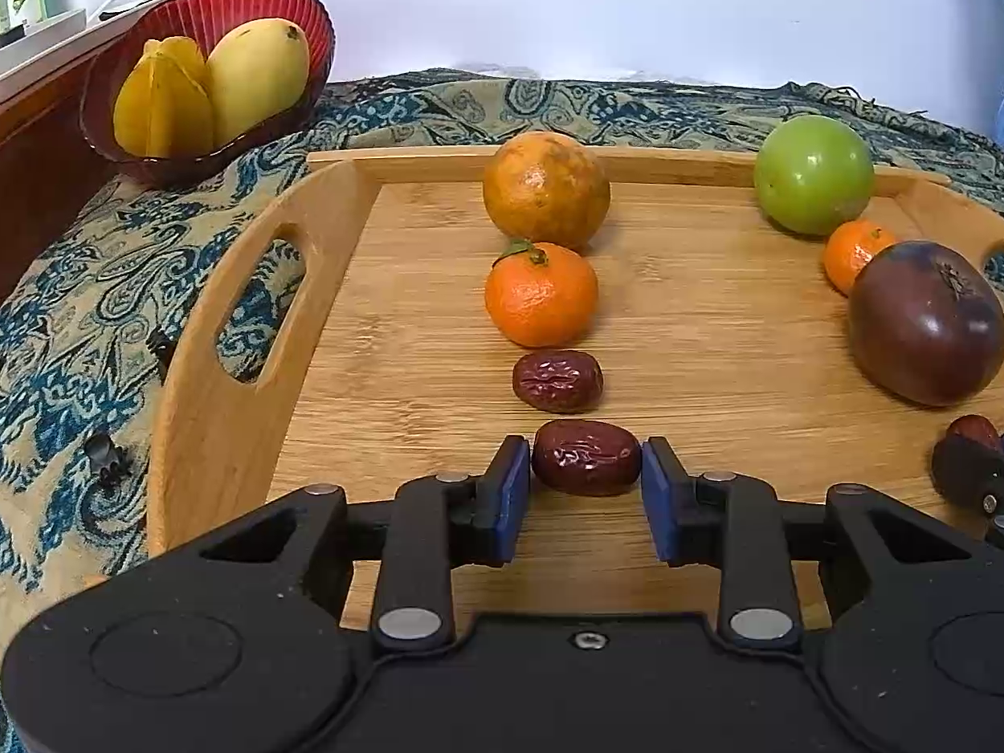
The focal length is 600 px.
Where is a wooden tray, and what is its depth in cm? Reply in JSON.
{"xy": [719, 337], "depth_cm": 22.6}
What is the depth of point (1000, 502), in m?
0.130
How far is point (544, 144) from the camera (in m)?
0.237
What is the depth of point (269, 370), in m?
0.187
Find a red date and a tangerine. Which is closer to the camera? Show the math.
Red date: pixel (581, 457), depth ≈ 15.7 cm
Tangerine: pixel (540, 290), depth ≈ 20.1 cm
Compare the depths: 15.7 < 20.1
Closer to the camera: red date
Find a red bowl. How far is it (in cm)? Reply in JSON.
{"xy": [210, 14], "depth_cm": 41.4}
